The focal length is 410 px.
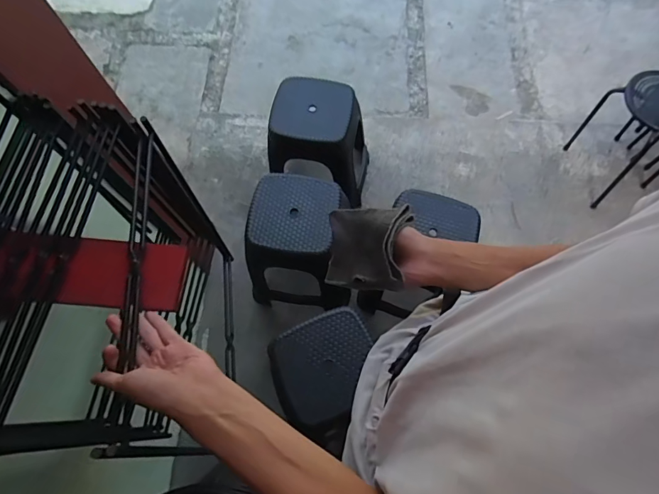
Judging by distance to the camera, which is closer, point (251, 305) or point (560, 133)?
point (251, 305)

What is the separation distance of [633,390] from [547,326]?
2.77 inches

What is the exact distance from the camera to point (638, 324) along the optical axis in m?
0.197

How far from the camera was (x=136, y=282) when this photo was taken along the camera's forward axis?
21.61 inches

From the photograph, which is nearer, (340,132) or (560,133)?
(340,132)

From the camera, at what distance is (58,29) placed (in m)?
0.862

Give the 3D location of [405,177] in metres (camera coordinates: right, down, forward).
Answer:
(0.338, -0.303, 1.781)

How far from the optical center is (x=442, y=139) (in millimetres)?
1908

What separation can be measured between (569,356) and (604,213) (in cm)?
183.8

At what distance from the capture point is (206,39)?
2.521 metres

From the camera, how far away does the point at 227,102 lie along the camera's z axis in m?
2.225

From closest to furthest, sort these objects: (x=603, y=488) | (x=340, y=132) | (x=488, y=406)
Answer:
(x=603, y=488) < (x=488, y=406) < (x=340, y=132)

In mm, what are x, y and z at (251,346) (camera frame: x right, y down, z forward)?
(-276, 362, 1534)

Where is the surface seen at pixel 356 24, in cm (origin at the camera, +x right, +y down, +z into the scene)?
(16.8, -134.6, 249.0)

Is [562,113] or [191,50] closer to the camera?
[562,113]

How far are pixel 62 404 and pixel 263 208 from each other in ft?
2.246

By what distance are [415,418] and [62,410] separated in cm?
93.0

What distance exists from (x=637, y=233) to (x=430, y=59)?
7.686ft

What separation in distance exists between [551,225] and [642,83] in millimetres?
624

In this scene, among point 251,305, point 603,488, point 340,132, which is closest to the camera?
point 603,488

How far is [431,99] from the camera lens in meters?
2.205

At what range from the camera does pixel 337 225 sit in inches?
23.12

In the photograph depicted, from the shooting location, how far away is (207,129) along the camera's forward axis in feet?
6.578
